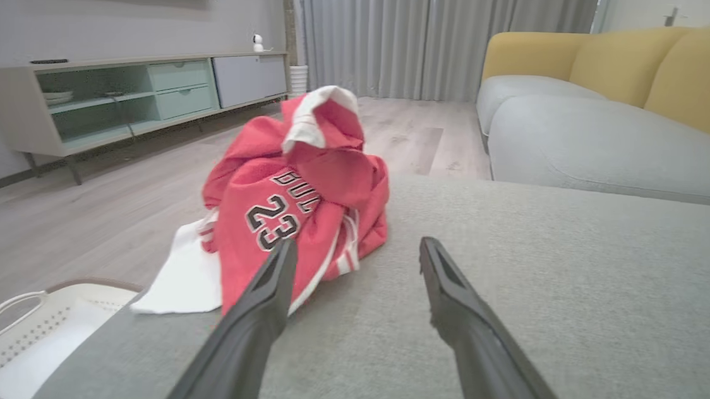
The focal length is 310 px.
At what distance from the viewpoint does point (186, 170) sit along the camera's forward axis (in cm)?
155.5

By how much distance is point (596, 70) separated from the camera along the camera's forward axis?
186.8 centimetres

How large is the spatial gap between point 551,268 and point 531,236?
50mm

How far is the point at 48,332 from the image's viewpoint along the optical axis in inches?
21.79

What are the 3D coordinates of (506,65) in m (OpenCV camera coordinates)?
(1.218, -1.076, 2.532)

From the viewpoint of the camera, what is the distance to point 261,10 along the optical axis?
2957 millimetres

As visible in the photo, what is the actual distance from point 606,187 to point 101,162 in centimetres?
214.6

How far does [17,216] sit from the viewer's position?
1.12m

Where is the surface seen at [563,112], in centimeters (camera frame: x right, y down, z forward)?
(66.5, -27.8, 98.8)

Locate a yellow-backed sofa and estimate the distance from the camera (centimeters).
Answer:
(647, 76), 133.1 centimeters

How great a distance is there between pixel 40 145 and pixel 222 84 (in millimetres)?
1094

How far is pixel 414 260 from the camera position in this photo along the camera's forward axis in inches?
10.49

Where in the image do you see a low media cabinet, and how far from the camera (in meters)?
(110,95), 1.518 meters

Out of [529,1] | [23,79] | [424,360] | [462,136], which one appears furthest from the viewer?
[529,1]

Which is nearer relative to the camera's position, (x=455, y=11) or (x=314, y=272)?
(x=314, y=272)

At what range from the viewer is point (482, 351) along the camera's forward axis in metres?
0.06

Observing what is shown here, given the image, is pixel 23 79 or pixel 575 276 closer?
pixel 575 276

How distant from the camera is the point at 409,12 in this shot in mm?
3351

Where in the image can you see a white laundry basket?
(29,336)

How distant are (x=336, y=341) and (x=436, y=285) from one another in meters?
0.14
